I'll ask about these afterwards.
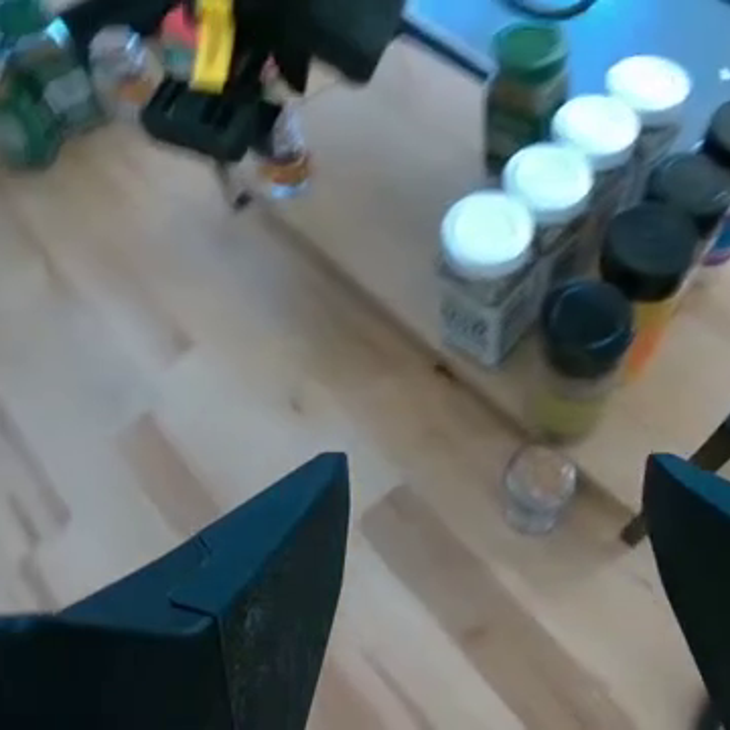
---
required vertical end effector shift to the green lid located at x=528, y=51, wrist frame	Up: 94 millimeters
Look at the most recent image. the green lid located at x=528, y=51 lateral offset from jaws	Right: 41 millimeters
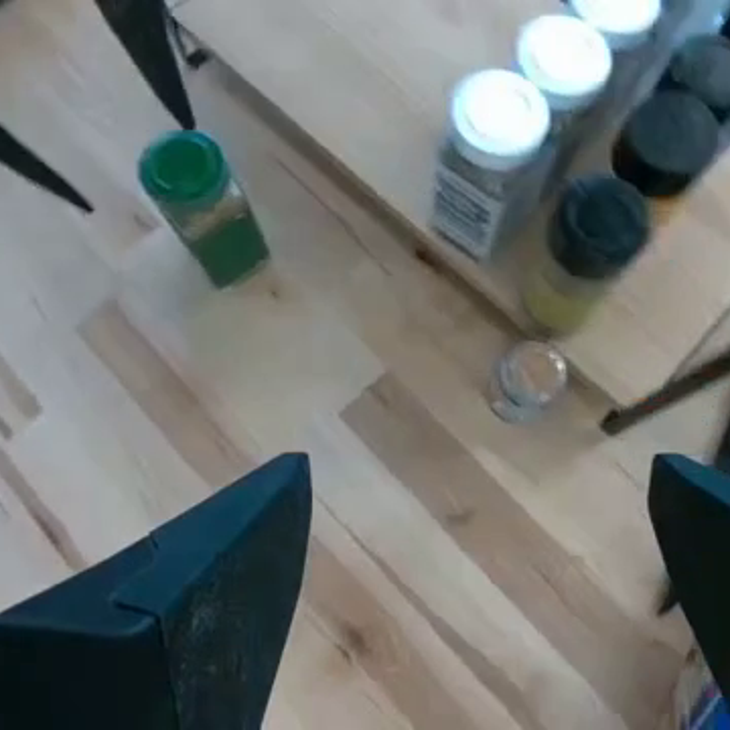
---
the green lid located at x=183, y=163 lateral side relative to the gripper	Left
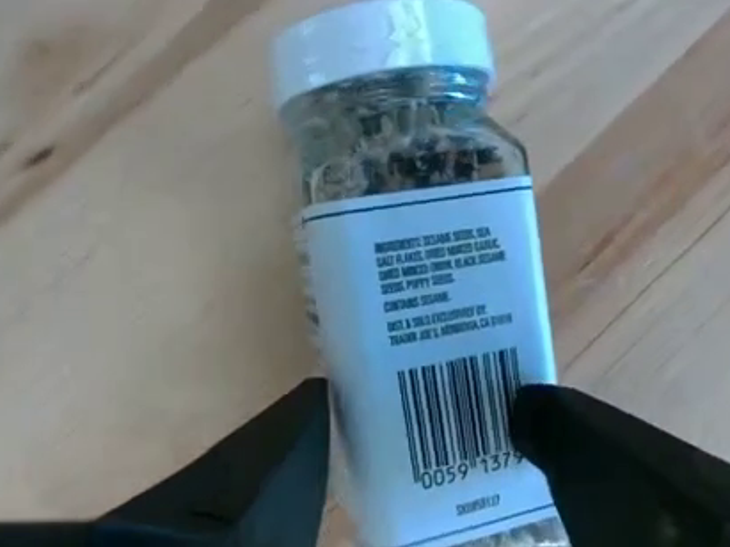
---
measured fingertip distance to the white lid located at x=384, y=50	64 millimeters
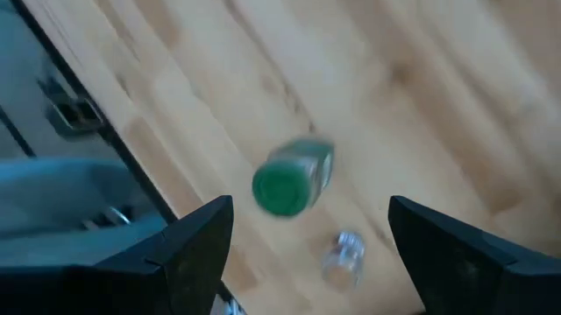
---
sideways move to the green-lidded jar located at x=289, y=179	Left: 8 millimeters
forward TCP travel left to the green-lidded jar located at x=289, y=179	87 millimeters
